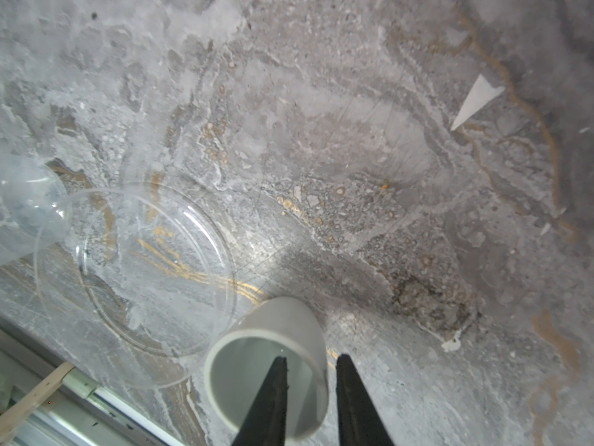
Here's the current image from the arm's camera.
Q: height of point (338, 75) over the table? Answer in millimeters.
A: Measured up from the table, point (338, 75) is at 0 mm.
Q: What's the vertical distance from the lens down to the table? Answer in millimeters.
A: The camera is 107 mm above the table.
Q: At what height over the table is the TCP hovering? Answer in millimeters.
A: The fingertips are 28 mm off the table.
